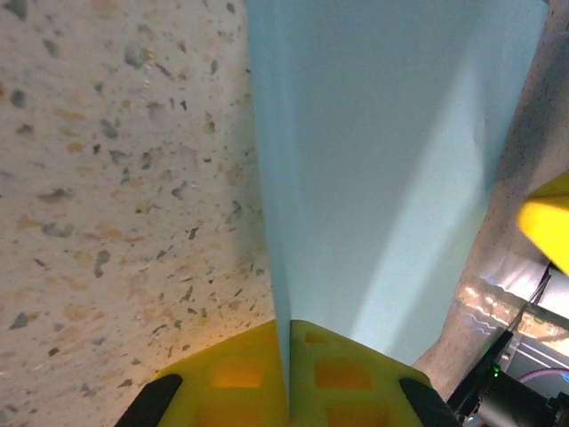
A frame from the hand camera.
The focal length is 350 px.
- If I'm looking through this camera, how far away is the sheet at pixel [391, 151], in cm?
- ~11.0 cm
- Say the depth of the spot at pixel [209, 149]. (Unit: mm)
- ~65 mm
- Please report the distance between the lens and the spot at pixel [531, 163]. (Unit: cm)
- ~23.9 cm
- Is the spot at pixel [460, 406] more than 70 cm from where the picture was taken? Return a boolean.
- false
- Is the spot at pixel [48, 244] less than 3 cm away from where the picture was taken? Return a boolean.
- false
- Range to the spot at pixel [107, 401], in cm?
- ~6.9 cm
